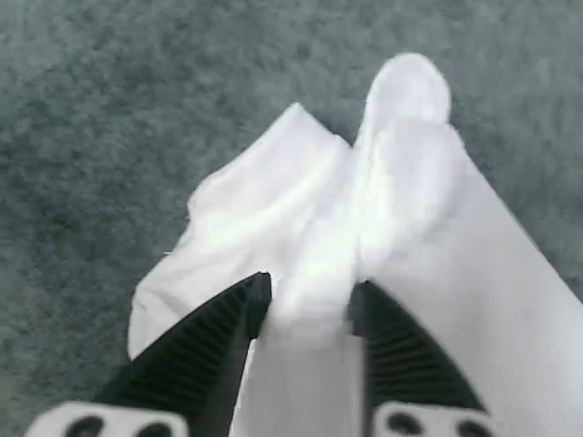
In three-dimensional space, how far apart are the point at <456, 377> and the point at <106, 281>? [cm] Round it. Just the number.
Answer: 14
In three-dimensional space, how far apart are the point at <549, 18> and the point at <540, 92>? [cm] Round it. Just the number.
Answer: 3
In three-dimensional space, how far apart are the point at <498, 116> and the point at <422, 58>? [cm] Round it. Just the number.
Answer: 4
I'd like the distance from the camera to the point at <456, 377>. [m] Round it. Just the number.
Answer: 0.09
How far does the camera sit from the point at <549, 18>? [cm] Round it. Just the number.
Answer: 17
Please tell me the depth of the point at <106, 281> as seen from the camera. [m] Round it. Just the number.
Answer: 0.17
